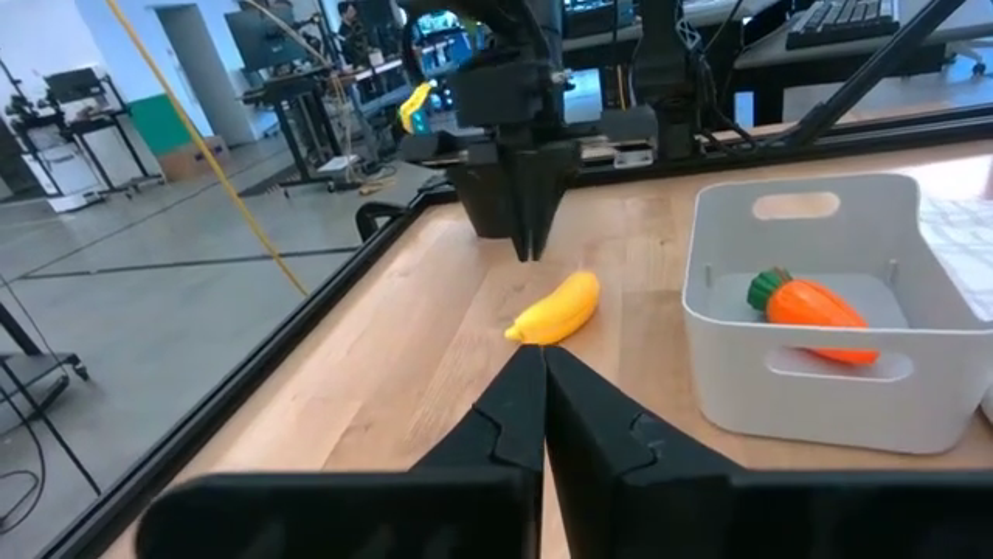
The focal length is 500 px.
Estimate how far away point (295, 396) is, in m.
0.41
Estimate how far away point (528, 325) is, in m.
0.39
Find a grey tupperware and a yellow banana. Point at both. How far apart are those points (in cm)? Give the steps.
Grey tupperware: pixel (897, 404), depth ~ 23.8 cm
Yellow banana: pixel (560, 312), depth ~ 38.6 cm
Difference in the image plane ~ 14.8 cm
Depth difference = 38.6 - 23.8 = 14.8 cm
Straight-line distance = sqrt(difference in the image plane**2 + depth difference**2) = sqrt(14.8**2 + 14.8**2) = 20.9 cm
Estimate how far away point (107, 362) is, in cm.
236.0
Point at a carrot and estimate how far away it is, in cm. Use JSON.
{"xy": [795, 302], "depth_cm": 31.7}
